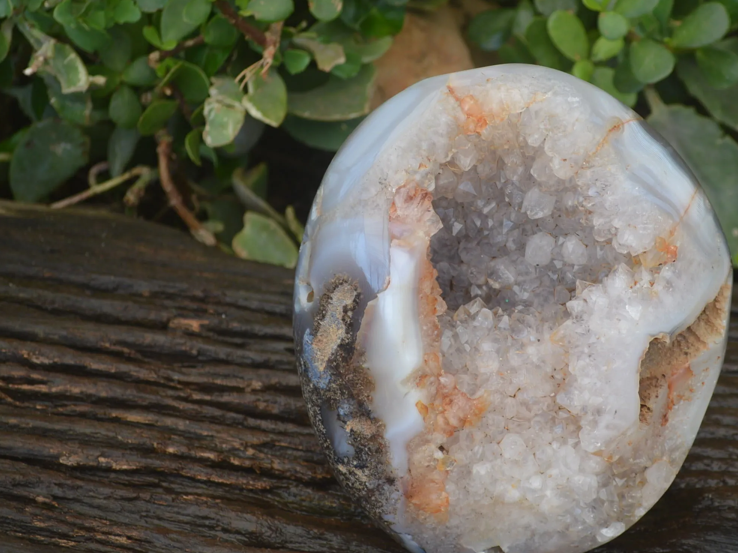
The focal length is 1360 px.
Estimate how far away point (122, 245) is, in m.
0.387
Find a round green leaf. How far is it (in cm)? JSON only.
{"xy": [46, 159], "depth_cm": 40.7}
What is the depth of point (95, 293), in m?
0.374
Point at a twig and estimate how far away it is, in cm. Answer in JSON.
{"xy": [177, 194], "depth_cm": 41.1}
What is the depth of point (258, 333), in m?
0.372
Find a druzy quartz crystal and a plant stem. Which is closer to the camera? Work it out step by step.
Druzy quartz crystal: at (508, 315), depth ≈ 33.7 cm
Plant stem: at (100, 188), depth ≈ 41.0 cm
Compare the depths: 33.7 < 41.0
Closer to the camera: druzy quartz crystal
